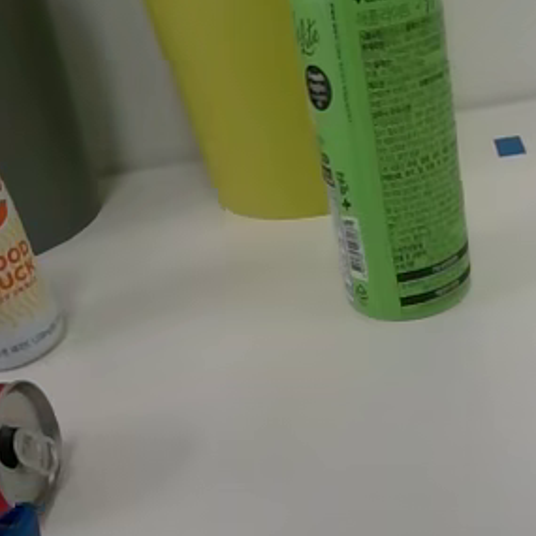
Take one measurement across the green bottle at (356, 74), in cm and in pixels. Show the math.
Physical size: about 5.9 cm
Opposite edges: (306, 82), (445, 62)
Size in pixels = sqrt((445 - 306)^2 + (82 - 62)^2) = 140 px
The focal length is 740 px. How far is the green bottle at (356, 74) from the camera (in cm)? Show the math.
Distance = focal length * physical size / size in pixels = 740 * 5.9 / 140 = 31.2 cm
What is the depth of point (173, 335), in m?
0.391
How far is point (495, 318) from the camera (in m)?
0.346
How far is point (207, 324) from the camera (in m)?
0.395
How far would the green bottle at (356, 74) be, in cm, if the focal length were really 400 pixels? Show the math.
Distance = focal length * physical size / size in pixels = 400 * 5.9 / 140 = 16.9 cm
